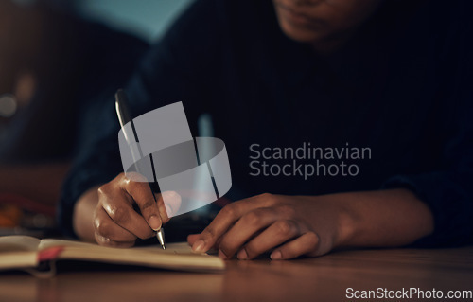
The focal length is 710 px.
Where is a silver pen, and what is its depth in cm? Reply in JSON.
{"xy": [123, 121], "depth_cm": 58.8}
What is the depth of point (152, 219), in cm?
53.6
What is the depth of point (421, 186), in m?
0.62
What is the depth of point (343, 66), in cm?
80.7
